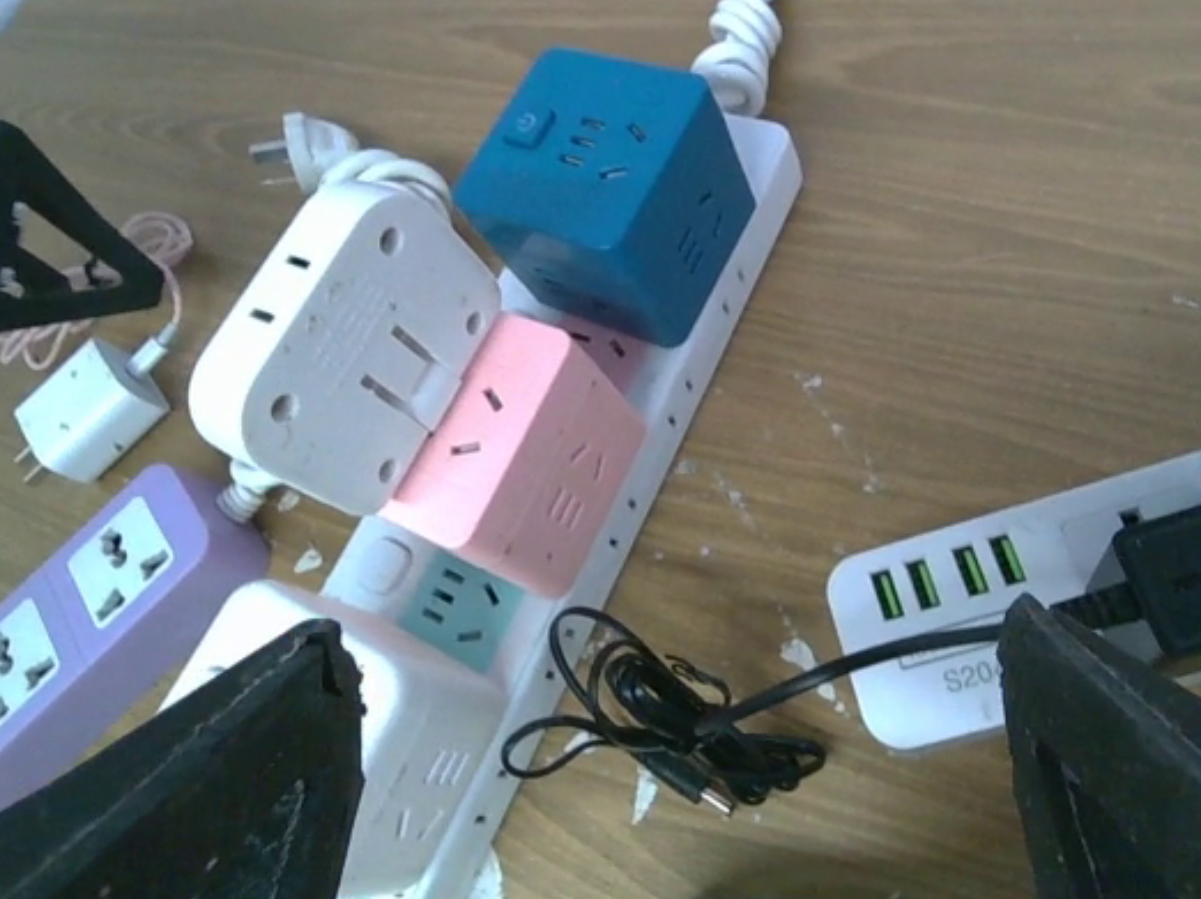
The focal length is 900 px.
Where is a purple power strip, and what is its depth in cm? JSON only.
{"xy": [118, 608], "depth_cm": 29.8}
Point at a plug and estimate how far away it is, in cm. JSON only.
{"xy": [93, 408], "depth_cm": 34.8}
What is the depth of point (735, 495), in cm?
28.5
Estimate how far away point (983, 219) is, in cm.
30.2
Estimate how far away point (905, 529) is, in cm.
26.5
